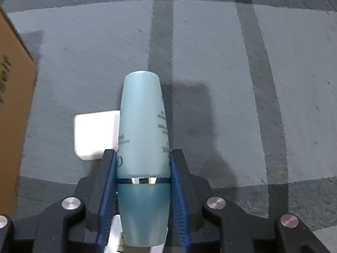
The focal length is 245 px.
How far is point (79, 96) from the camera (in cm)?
26.2
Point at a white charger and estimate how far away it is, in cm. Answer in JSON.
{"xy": [93, 136], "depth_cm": 22.0}
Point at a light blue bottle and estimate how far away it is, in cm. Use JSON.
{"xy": [142, 128], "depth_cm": 11.3}
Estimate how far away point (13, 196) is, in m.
0.20
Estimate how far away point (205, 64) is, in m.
0.27
